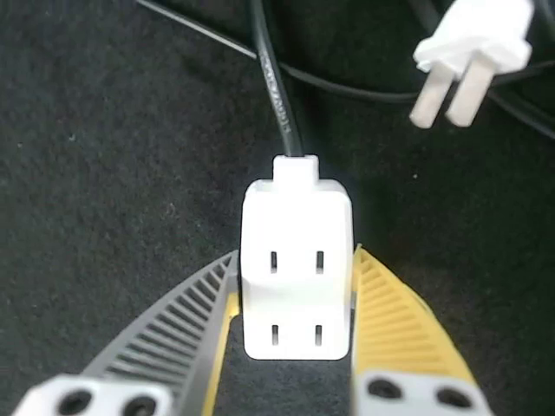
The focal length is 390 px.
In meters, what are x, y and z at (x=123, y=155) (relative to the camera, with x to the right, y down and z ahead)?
(-0.046, -0.015, 0.127)

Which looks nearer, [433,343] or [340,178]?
[433,343]

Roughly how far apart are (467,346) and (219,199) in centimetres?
9.0

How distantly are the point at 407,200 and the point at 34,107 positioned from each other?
0.395 ft

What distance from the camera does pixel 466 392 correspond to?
0.069 m

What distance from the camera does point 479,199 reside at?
111 millimetres

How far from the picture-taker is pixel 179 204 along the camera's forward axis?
0.420 ft

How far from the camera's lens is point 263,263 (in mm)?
102

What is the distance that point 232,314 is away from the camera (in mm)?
108

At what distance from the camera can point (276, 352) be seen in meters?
0.110

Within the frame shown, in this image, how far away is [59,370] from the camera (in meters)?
0.156

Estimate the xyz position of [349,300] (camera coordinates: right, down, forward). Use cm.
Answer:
(2.1, 2.5, 10.3)

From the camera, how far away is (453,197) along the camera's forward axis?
0.367 ft

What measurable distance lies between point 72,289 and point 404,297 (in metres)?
0.115

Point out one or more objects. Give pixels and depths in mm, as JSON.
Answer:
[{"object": "white moulded-plastic socket block", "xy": [297, 217], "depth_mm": 100}]

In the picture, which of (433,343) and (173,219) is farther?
(173,219)

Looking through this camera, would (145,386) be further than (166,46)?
No

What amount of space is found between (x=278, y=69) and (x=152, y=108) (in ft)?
0.140
